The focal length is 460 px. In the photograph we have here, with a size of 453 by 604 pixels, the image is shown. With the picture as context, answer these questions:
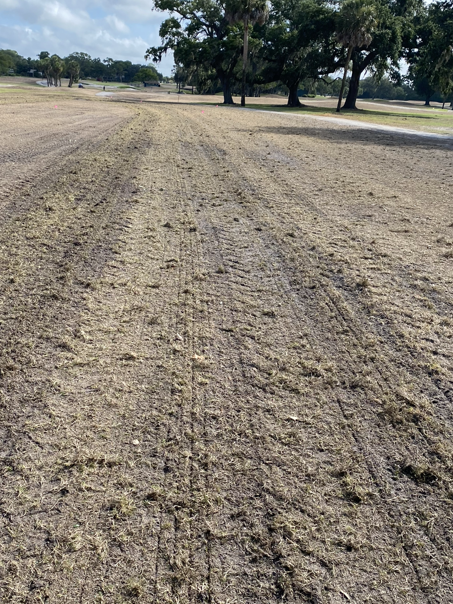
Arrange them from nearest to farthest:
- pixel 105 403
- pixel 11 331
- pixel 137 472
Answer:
pixel 137 472
pixel 105 403
pixel 11 331

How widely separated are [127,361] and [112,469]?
88 centimetres

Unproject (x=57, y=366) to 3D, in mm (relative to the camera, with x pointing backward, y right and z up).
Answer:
(-2812, -1035, -391)

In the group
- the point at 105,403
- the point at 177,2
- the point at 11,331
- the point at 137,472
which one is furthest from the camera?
the point at 177,2

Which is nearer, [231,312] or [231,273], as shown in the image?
[231,312]

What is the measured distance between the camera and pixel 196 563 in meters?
1.76

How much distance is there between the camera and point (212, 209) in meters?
6.22

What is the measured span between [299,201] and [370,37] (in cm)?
3618

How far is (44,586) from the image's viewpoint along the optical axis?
164 centimetres

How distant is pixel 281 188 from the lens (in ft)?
25.0

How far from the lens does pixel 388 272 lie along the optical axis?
449 cm

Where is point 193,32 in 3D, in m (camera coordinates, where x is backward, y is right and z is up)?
(-45.53, -3.28, 27.18)

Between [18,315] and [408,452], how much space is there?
2.69 meters

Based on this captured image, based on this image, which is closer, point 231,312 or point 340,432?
point 340,432

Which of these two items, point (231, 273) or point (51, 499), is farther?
point (231, 273)

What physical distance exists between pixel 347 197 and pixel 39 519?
21.3ft

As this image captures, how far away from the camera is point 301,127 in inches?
782

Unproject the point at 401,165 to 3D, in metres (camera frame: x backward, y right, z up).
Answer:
(-10.72, 4.09, 3.20)

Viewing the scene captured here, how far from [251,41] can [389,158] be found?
37.0m

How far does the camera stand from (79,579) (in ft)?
5.48

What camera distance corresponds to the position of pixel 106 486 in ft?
6.72

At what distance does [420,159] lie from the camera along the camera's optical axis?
11702 millimetres

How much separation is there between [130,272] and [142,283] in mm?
257
